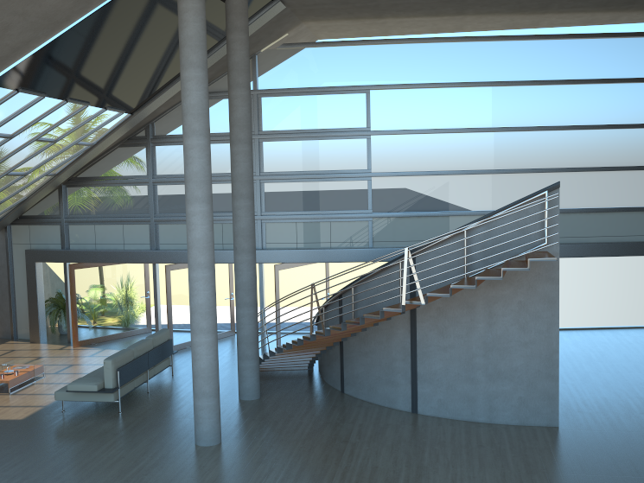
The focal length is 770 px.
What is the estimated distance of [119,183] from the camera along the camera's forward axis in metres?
17.7

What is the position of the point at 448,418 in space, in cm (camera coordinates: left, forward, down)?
(-196, 1189, 276)

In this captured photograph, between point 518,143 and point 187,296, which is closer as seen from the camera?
point 518,143

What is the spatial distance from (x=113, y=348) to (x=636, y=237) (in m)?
12.0

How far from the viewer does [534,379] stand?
11.4m

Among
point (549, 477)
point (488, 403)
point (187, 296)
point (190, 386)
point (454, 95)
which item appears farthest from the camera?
point (187, 296)

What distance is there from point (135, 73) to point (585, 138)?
945 centimetres

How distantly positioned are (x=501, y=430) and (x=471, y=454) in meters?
1.13

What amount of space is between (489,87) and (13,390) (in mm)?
11337

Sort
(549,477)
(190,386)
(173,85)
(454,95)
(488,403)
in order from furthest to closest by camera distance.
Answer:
(454,95), (173,85), (190,386), (488,403), (549,477)

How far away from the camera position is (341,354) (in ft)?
44.3

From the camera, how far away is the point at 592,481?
30.5 feet

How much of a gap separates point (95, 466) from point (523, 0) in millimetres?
11328

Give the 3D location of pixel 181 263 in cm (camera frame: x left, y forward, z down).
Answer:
(316, 1717, 49)

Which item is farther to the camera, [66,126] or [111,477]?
[66,126]

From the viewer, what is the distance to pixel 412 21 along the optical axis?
16.5 metres

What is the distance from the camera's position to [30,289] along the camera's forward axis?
18.5 meters

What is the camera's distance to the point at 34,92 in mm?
12076

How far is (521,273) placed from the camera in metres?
11.3

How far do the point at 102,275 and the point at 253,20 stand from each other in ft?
24.9

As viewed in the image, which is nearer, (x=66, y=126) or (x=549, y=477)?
(x=549, y=477)

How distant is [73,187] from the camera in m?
18.1

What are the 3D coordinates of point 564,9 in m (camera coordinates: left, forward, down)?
(-4.96, 15.72, -4.74)
